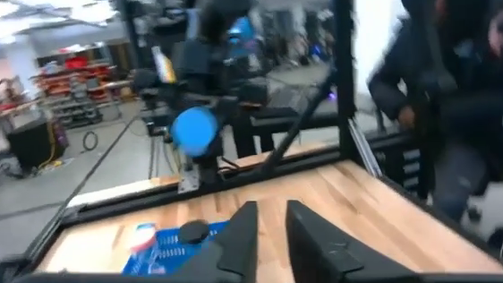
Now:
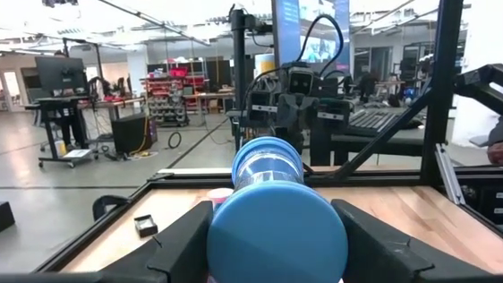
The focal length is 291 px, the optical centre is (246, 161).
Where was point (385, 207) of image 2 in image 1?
[314, 193]
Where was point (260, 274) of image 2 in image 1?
out of view
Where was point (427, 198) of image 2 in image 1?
[349, 174]
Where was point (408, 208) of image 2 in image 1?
[335, 190]
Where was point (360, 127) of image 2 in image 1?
[279, 108]
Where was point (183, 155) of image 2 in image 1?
[103, 156]
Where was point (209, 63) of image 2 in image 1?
[111, 47]
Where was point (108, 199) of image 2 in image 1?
[5, 264]
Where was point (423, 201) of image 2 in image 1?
[346, 179]
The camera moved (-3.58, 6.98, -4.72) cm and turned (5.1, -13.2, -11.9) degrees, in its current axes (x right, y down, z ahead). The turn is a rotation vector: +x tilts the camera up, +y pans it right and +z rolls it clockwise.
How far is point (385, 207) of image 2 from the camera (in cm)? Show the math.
In image 1: (314, 193)
Lens distortion: small
With the camera's turn undone = (314, 193) rotated by (-5.1, 13.2, 11.9) degrees = (379, 246)
Parallax in y = 246 − 207 = 39 px
Pixels from centre = 246 − 161 = 85 px
Depth = (focal length × move down − pixels from centre × move ahead) / parallax = (291 × 6.98 − 85 × (-4.72)) / 39 = (2031.18 − (-401.2)) / 39 = 2432.38 / 39 = 62.4 cm
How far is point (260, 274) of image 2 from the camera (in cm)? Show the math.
In image 1: out of view, so can't triangulate
Depth by eye ≈ 8.6 cm
